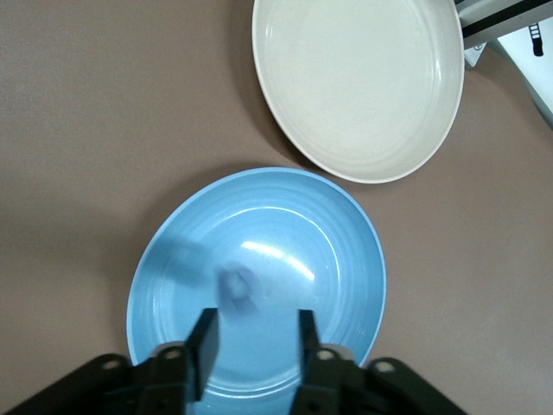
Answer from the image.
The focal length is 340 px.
[INFO] depth reading for the blue plate seen at (260, 259): 257 mm.
[INFO] the cream plate seen at (358, 82) z-depth: 278 mm.
[INFO] distant one of the spot at (448, 392), the spot at (284, 33): The spot at (448, 392).
